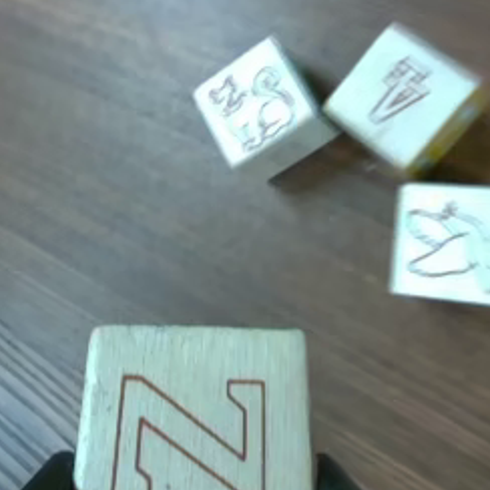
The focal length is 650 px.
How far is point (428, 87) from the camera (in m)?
0.174
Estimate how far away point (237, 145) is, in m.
0.197
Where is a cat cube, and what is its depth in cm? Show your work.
Pixel: (456, 237)
Opposite edges: (452, 300), (461, 185)
Apparent size = √((461 − 452)² + (300 − 185)²) = 115 px
Physical size ≈ 3.0 cm
Depth = focal length × physical size / apparent size = 650 × 3.0 / 115 = 17.0 cm
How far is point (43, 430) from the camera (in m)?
0.265
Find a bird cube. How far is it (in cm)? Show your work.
Pixel: (408, 99)
Opposite edges: (370, 150), (444, 55)
Apparent size = √((444 − 370)² + (150 − 55)²) = 120 px
Physical size ≈ 3.1 cm
Depth = focal length × physical size / apparent size = 650 × 3.1 / 120 = 16.8 cm
